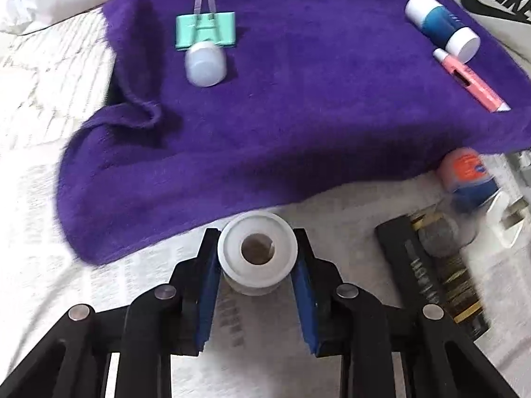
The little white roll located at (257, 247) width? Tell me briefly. 1.1 inches or so.
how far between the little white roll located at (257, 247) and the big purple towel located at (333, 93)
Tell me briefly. Around 4.6 inches, point to point.
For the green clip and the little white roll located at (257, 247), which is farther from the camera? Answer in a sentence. The green clip is further away.
